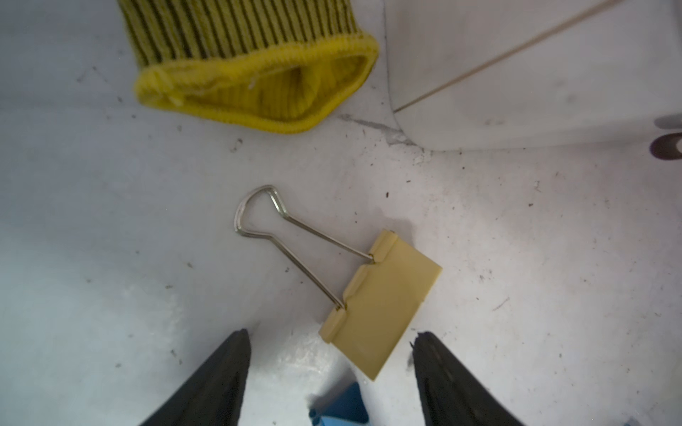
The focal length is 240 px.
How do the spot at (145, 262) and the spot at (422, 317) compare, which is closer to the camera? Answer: The spot at (145, 262)
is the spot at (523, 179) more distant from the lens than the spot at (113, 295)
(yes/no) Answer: Yes
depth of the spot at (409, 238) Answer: 11.7 centimetres
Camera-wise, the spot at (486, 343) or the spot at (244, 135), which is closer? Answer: The spot at (244, 135)
